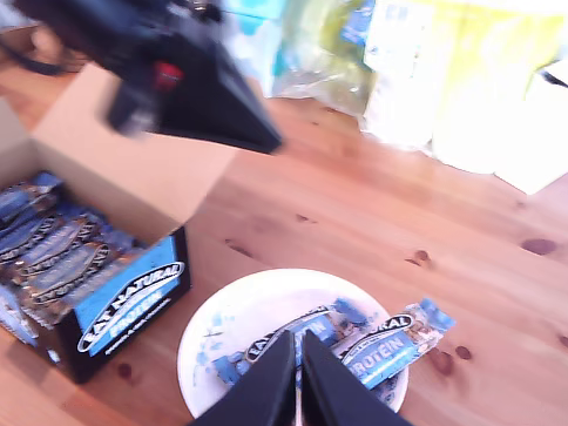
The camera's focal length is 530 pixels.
I'd like to know the distance between the plate near (221, 330) and the point at (450, 150). Around 41.3 centimeters.
I'd like to know the distance between the point at (275, 173) and the carton box near (130, 296). Around 30.1 centimeters.
I'd like to know the distance between the point at (439, 255) and the point at (440, 359). Around 14.2 centimeters.
I'd like to know the distance between the point at (433, 31) and the point at (88, 332). Around 50.1 centimeters.
Can you tell me whether the plate near (221, 330) or the point at (433, 31) is closer to the camera? The closer one is the plate near (221, 330).
